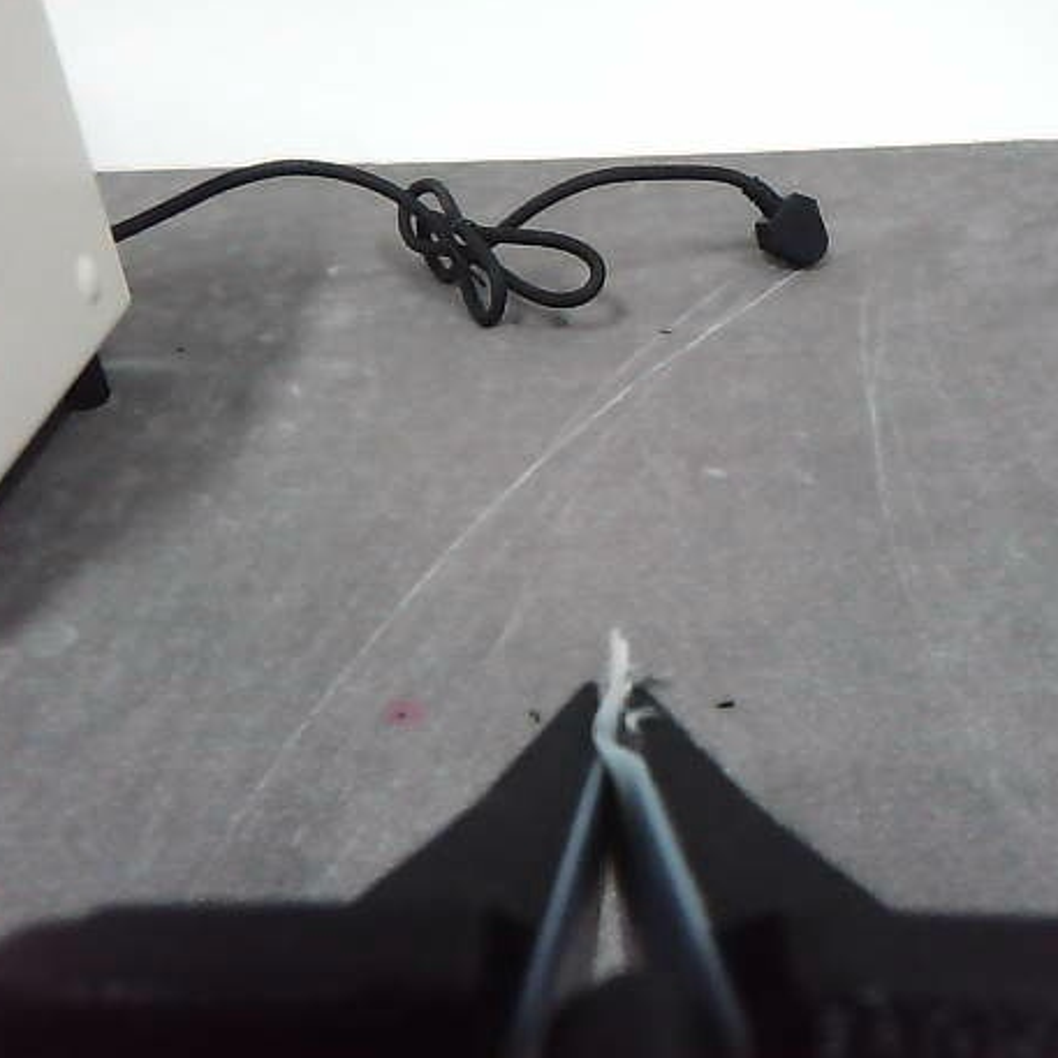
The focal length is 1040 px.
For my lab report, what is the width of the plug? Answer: ~1.3 inches
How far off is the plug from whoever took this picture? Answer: ~21.1 inches
